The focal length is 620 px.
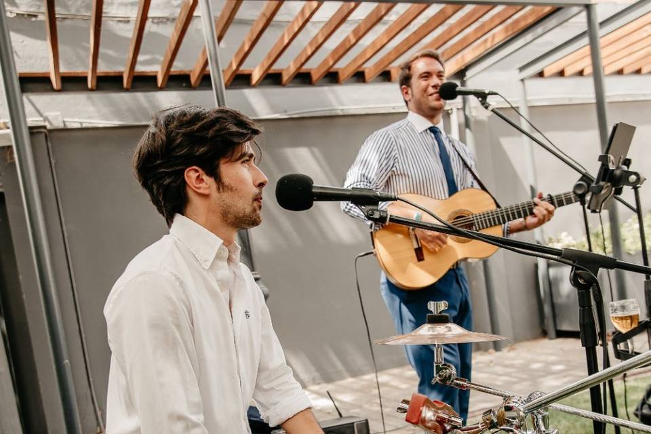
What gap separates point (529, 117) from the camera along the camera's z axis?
24.2ft

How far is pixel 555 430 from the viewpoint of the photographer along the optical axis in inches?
59.8

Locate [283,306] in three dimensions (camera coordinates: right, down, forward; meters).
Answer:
(-0.42, 0.88, 6.12)

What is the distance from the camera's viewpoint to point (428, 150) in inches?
134

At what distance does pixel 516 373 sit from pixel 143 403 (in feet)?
15.5

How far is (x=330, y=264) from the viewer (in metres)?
6.38

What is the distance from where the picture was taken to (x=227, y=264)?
6.31 feet

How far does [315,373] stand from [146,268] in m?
4.80

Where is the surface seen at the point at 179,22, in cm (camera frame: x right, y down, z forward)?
(-103, -138, 436)

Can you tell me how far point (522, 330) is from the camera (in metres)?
7.17

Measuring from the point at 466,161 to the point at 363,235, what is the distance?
3078 millimetres

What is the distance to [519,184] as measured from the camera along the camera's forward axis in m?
7.29

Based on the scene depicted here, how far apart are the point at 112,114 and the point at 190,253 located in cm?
425

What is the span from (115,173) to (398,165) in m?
3.27

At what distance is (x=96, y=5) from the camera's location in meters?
3.84

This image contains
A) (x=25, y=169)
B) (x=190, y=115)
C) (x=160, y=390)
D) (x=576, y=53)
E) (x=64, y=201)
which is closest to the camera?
(x=160, y=390)

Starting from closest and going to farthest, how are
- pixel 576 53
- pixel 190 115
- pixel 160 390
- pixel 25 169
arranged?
pixel 160 390 < pixel 190 115 < pixel 25 169 < pixel 576 53

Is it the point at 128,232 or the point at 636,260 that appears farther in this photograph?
the point at 636,260

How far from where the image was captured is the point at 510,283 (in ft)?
23.4

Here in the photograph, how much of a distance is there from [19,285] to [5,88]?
2.83 metres

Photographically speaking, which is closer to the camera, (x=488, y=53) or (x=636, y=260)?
(x=488, y=53)

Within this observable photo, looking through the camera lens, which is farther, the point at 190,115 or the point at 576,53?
the point at 576,53

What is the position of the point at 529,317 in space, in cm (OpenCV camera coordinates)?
(237, 117, 720)
